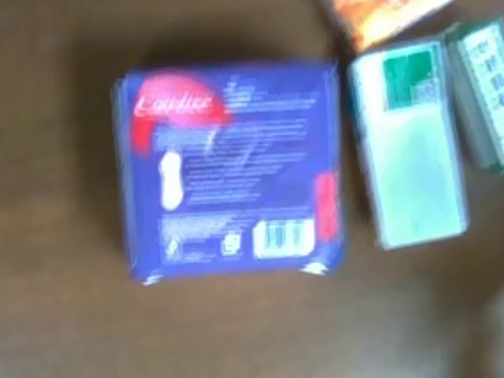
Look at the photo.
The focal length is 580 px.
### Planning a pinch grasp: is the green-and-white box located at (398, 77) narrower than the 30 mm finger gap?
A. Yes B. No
B.

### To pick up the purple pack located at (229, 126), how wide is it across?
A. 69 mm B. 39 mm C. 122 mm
C.

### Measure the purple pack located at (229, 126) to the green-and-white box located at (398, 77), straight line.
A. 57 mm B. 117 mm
B.

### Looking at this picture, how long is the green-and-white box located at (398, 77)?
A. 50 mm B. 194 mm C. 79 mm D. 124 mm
D.

